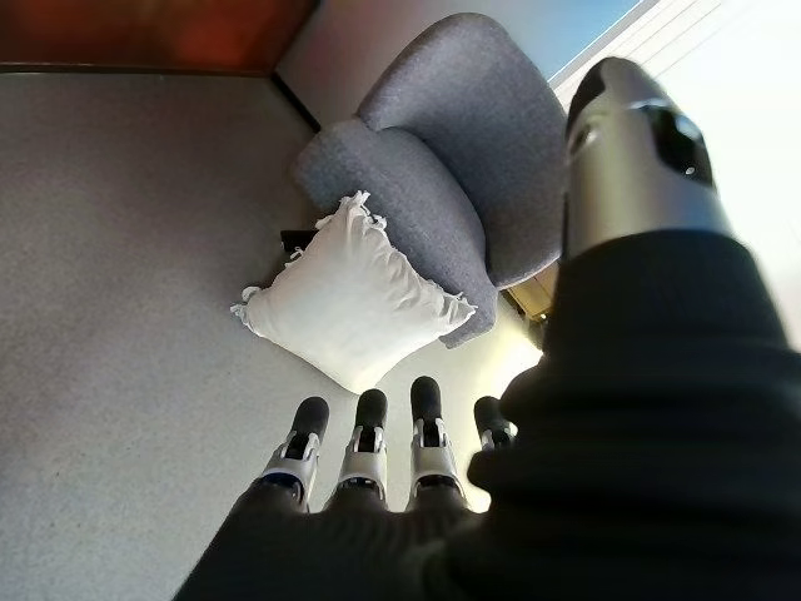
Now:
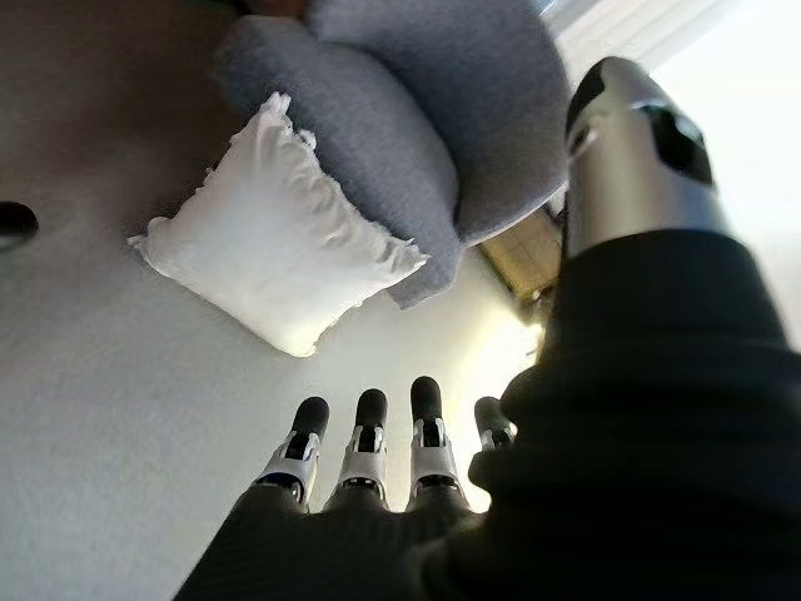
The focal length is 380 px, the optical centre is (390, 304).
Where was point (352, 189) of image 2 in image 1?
[412, 256]
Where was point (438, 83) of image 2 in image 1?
[462, 147]
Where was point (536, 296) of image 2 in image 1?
[543, 318]
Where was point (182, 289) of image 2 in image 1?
[272, 344]
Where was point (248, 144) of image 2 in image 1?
[339, 233]
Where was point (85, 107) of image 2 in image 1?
[181, 195]
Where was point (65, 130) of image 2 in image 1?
[171, 219]
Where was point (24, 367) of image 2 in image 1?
[178, 424]
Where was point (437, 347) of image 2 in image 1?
[466, 371]
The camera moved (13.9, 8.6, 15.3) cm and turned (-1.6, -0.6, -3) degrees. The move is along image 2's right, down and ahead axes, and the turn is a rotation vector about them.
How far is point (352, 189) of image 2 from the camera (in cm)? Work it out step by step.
Match in image 1: (412, 256)
Lens distortion: small
With the camera's turn undone = (412, 256) rotated by (1.6, 0.6, 3) degrees = (419, 246)
Disparity in x = 419 - 352 = 67 px
Pixels from centre = 419 - 390 = 29 px
Depth = (focal length * move right - pixels from centre * move ahead) / disparity = (380 * 13.9 - 29 * 15.3) / 67 = (5282 - 443.7) / 67 = 4838.3 / 67 = 72.2 cm
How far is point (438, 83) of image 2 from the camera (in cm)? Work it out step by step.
Match in image 1: (462, 147)
Lens distortion: small
With the camera's turn undone = (462, 147) rotated by (1.6, 0.6, 3) degrees = (476, 138)
Disparity in y = 138 - 83 = 55 px
Pixels from centre = 138 - 304 = -166 px
Depth = (focal length * move down - pixels from centre * move ahead) / disparity = (380 * 8.6 - (-166) * 15.3) / 55 = (3268 - (-2539.8)) / 55 = 5807.8 / 55 = 105.6 cm
